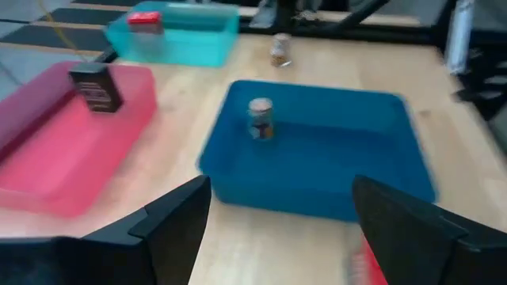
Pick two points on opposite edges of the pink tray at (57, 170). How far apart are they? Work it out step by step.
Actual size ≈ 24.8 cm
Edges: (19, 208), (153, 80)
Size in the image = √((153 − 19)² + (208 − 80)²) = 185 px
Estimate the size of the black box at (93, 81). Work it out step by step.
Actual size ≈ 8.4 cm
Edges: (85, 63), (107, 112)
Size in the image = √((107 − 85)² + (112 − 63)²) = 54 px
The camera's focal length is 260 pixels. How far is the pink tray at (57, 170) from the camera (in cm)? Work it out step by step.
Depth = focal length × actual size ÷ size in the image = 260 × 24.8 ÷ 185 = 34.9 cm
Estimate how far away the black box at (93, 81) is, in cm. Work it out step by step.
Depth = focal length × actual size ÷ size in the image = 260 × 8.4 ÷ 54 = 40.4 cm
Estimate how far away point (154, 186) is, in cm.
34.5
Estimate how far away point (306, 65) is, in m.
0.556
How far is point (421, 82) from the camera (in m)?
0.509
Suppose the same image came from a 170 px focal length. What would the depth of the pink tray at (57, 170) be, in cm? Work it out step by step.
Depth = focal length × actual size ÷ size in the image = 170 × 24.8 ÷ 185 = 22.8 cm
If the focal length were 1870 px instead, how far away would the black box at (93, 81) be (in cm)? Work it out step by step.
Depth = focal length × actual size ÷ size in the image = 1870 × 8.4 ÷ 54 = 290.9 cm
